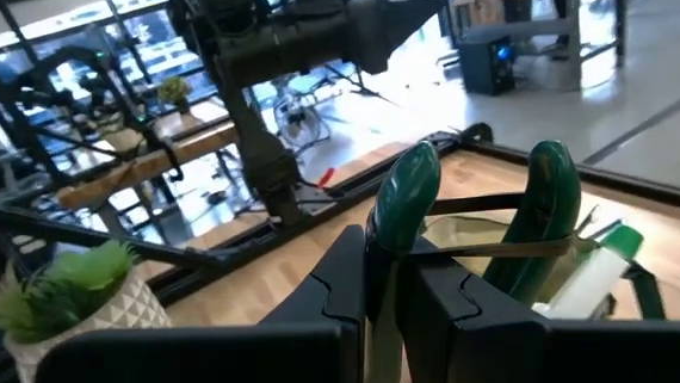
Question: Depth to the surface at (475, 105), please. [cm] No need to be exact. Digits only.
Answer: 338

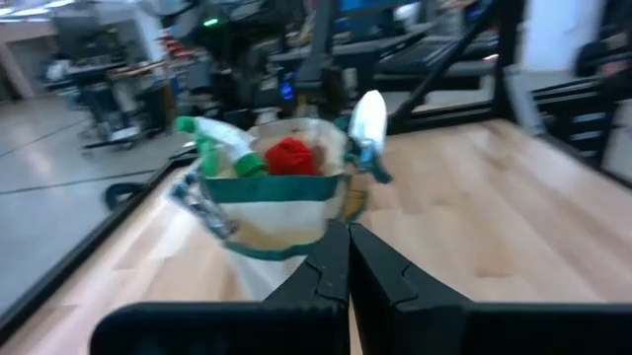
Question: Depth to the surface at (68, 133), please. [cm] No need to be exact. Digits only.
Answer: 489

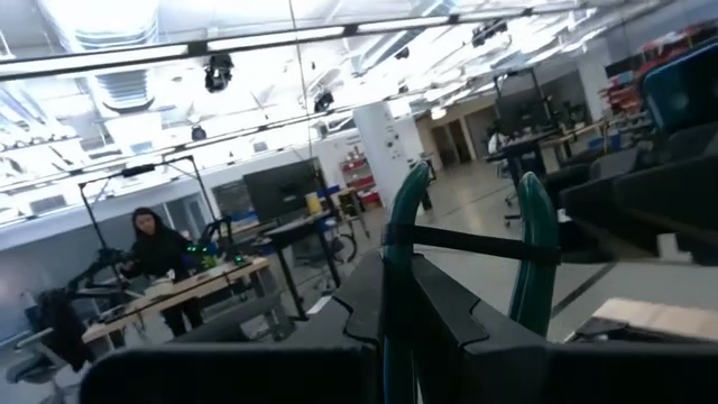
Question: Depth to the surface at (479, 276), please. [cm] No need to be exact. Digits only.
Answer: 335

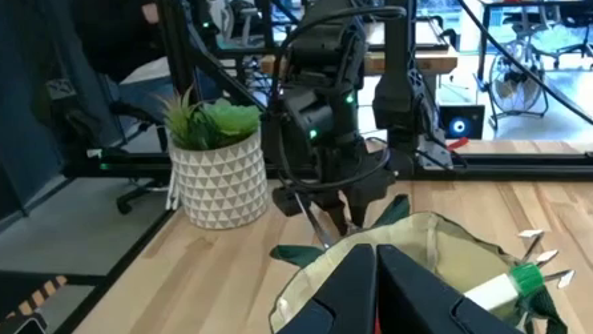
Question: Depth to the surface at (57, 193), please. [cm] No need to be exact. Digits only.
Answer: 277

